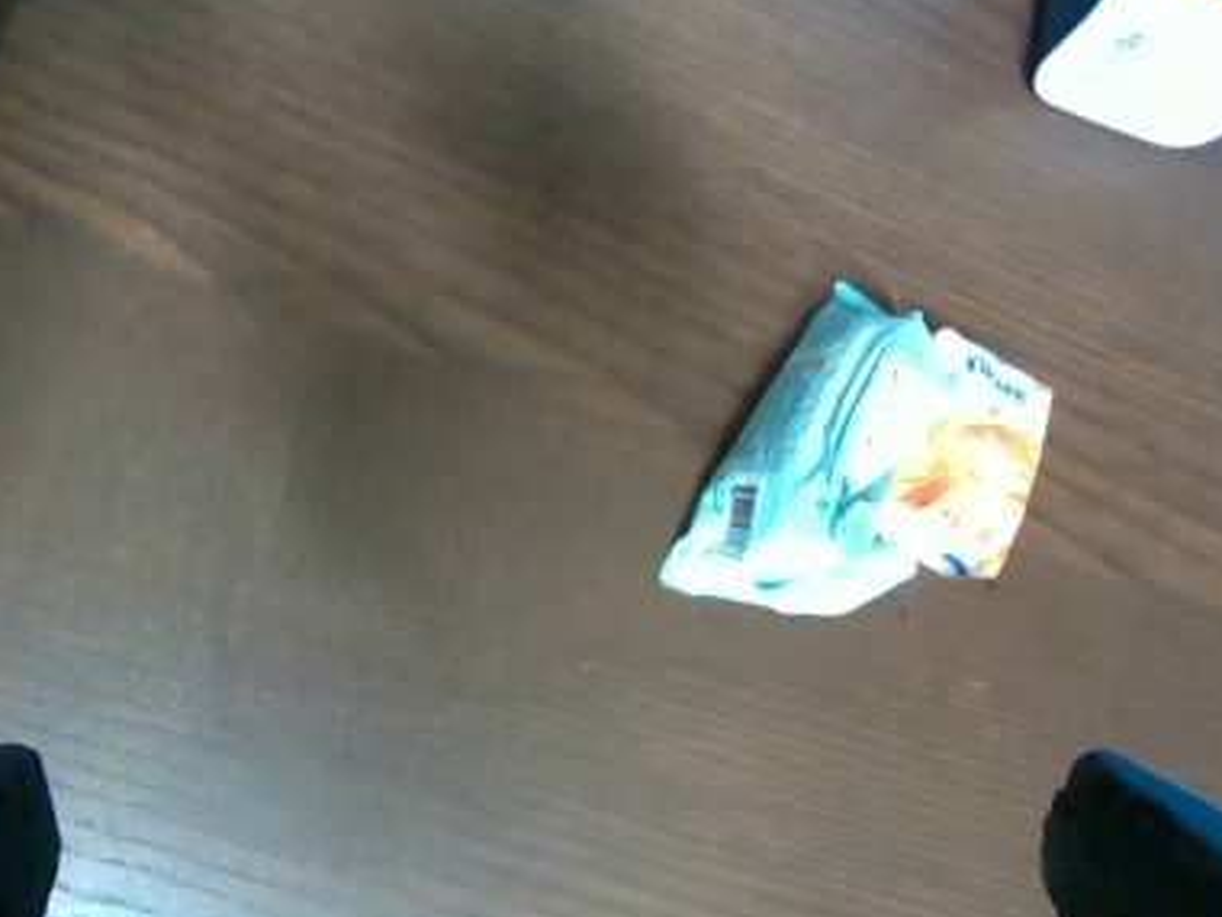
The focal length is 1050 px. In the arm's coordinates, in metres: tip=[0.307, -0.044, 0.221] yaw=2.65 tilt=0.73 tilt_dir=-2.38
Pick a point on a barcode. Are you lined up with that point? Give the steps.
Barcode: pixel (734, 548)
Going straight down, the gripper lands at: (331, 719)
Offset right in the image ≈ 0.123 m
Offset up in the image ≈ 0.054 m
Image right, in the arm's axes = (cos(yaw), sin(yaw)) = (cos(2.65), sin(2.65)) = (-0.882, 0.472)
Image up, in the arm's axes = (-sin(yaw), cos(yaw)) = (-0.472, -0.882)
Move = offset right × image right + offset up × image up = 0.123 × (-0.882, 0.472) + 0.054 × (-0.472, -0.882) = (-0.134, 0.010) m
New position = tip + move = (0.307, -0.044) + (-0.134, 0.010) = (0.173, -0.034) m
Distance to move = √((-0.134)² + 0.010²) = 0.134 m
Lined up (within 0.02 m)? 0.134 ≥ 0.02, so no
